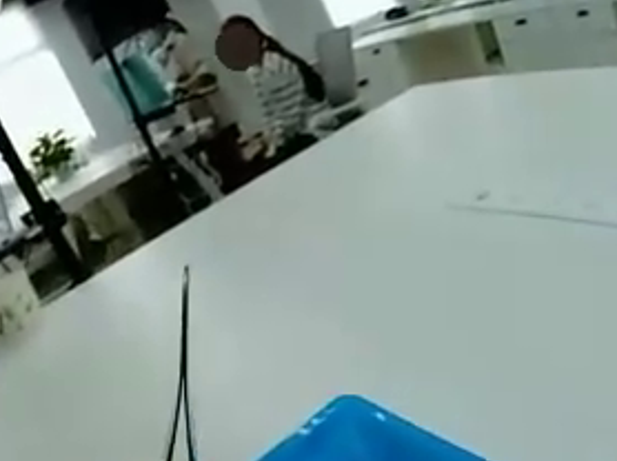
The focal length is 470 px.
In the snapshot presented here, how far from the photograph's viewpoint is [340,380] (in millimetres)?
312

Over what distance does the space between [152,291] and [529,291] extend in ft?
1.42

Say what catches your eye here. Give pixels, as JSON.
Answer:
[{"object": "tweezers", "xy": [180, 380]}]

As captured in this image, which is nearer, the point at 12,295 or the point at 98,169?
the point at 12,295

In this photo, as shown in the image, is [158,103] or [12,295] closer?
[12,295]

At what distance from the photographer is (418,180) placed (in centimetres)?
58.8

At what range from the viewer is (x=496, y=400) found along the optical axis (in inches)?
9.85

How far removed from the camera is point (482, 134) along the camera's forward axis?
0.66m

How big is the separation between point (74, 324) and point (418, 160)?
1.698 feet

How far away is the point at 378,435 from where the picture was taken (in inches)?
8.15

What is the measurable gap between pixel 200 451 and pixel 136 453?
5.3cm

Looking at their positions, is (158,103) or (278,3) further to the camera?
(278,3)

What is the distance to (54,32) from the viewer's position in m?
3.70

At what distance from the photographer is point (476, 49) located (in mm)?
3433

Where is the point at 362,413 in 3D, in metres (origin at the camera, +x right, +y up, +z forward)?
(0.030, -0.086, 0.212)

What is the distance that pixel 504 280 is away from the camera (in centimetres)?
34.9

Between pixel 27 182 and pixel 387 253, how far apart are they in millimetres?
696

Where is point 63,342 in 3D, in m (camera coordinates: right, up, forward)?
(-0.292, -0.138, 0.499)
